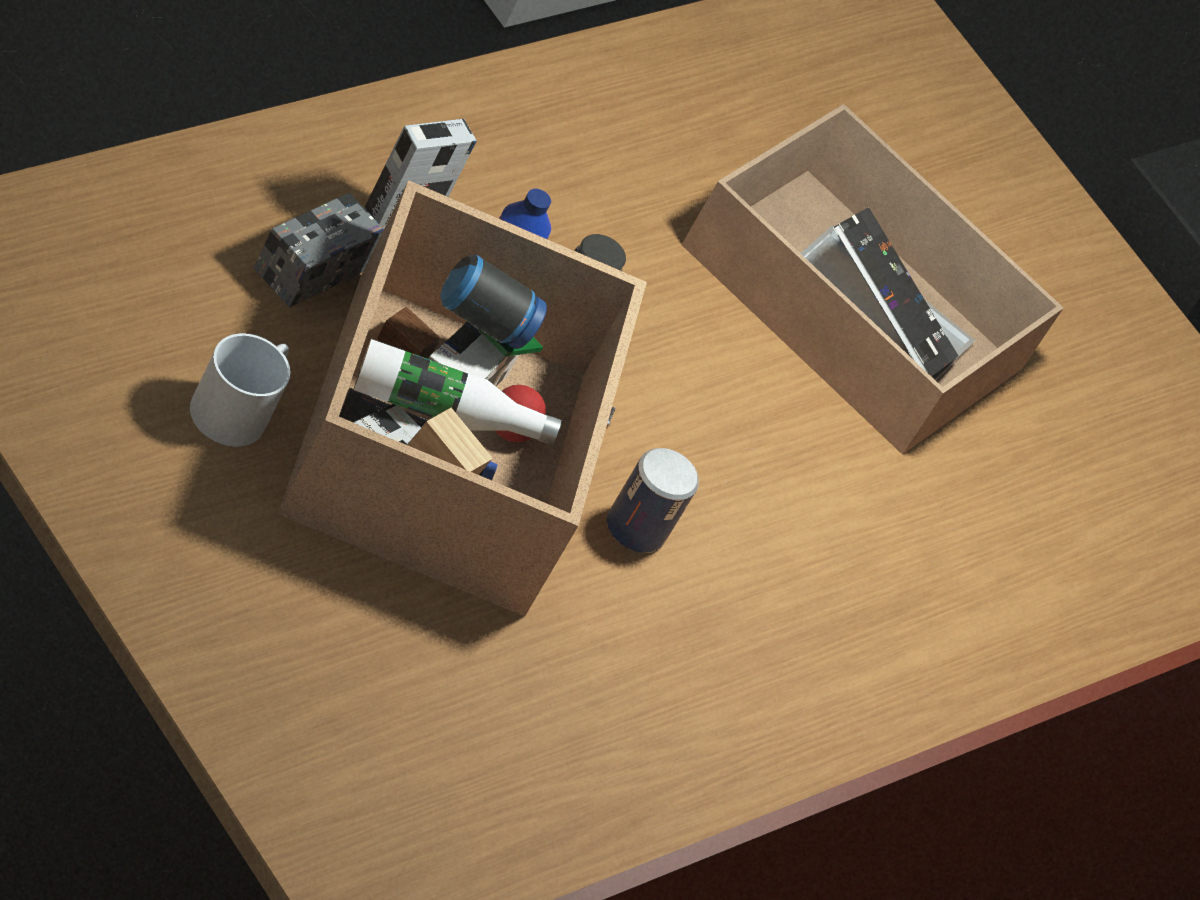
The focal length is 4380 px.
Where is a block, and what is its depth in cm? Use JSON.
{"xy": [409, 334], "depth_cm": 506.1}
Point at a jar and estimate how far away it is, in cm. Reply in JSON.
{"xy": [493, 301], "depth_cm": 495.3}
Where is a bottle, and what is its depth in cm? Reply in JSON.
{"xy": [446, 392], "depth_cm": 487.7}
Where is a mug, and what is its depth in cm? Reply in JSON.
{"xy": [240, 389], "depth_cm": 484.2}
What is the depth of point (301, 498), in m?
4.846
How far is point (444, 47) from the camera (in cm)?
643.2
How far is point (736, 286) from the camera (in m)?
5.350
